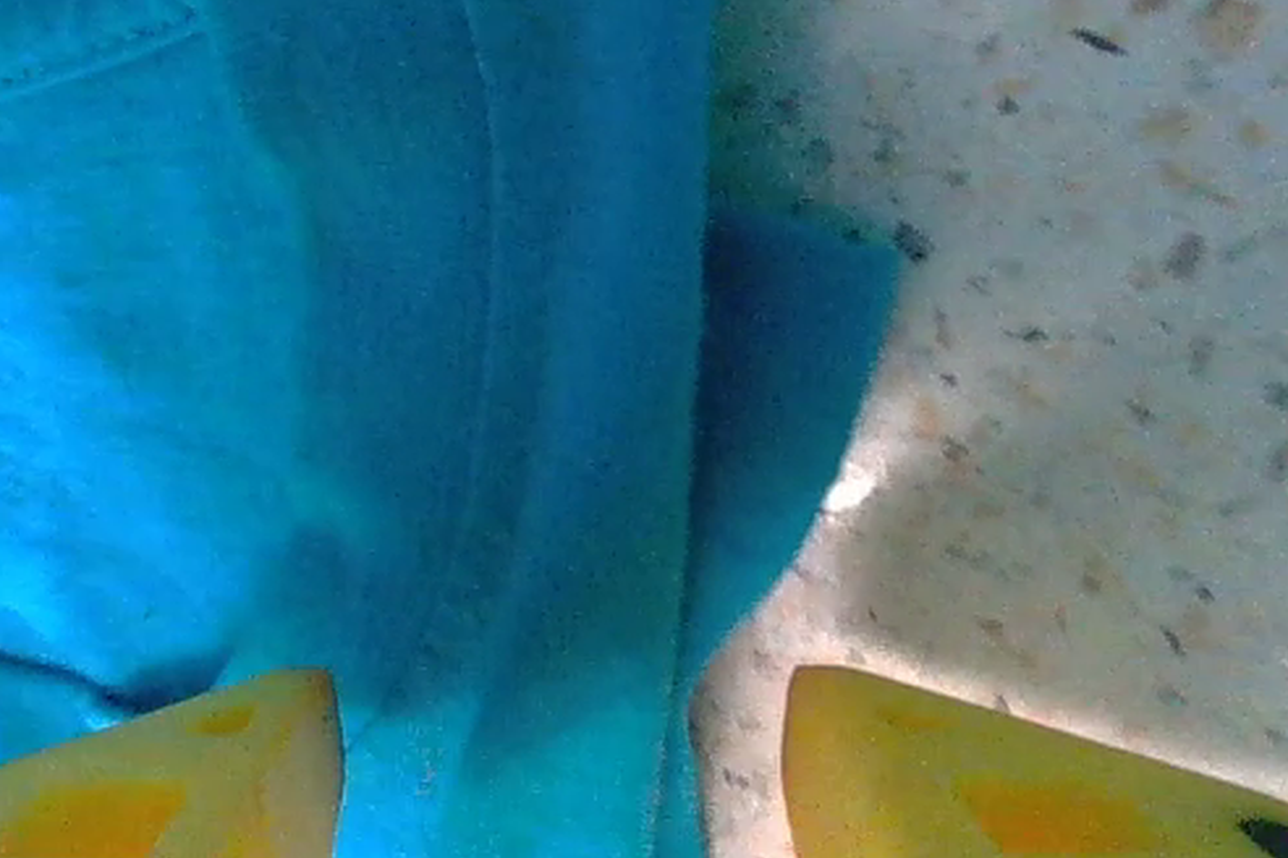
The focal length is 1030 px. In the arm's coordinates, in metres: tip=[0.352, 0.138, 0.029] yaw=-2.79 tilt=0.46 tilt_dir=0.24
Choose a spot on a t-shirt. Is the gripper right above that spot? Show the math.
T-shirt: pixel (493, 226)
Where the gripper would land: (561, 720)
Offset right in the image ≈ -0.008 m
Offset up in the image ≈ 0.045 m
Image right, in the arm's axes = (cos(yaw), sin(yaw)) = (cos(-2.79), sin(-2.79)) = (-0.939, -0.344)
Image up, in the arm's axes = (-sin(yaw), cos(yaw)) = (0.344, -0.939)
Move = offset right * image right + offset up * image up = -0.008 * (-0.939, -0.344) + 0.045 * (0.344, -0.939) = (0.023, -0.040) m
Goal = tip + move = (0.352, 0.138) + (0.023, -0.040) = (0.375, 0.098) m
Distance to move = sqrt(0.023^2 + (-0.040)^2) = 0.046 m
Lined up (within 0.02 m)? 0.046 >= 0.02, so no
